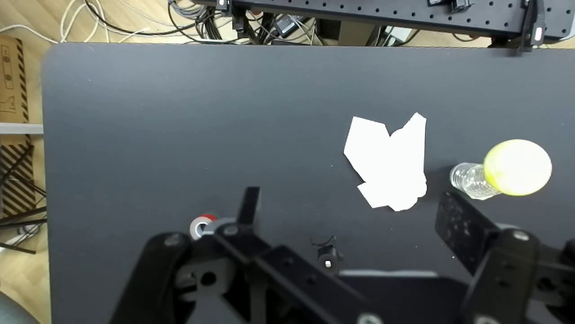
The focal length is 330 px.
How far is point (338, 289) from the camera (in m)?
0.079
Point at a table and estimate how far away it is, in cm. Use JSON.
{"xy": [179, 125], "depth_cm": 63.3}
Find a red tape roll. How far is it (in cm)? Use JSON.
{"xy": [195, 227], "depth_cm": 62.5}
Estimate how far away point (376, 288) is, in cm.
9.2
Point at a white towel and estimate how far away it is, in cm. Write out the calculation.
Location: (390, 167)
Edges: (384, 125), (385, 206)
Size in the image = √((385 - 384)² + (206 - 125)²) = 81 px
Actual size ≈ 14.9 cm
Depth = focal length · actual size / size in the image = 330 · 14.9 / 81 = 60.7 cm
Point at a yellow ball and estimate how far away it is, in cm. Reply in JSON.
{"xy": [519, 167], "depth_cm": 40.8}
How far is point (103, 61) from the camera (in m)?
0.635
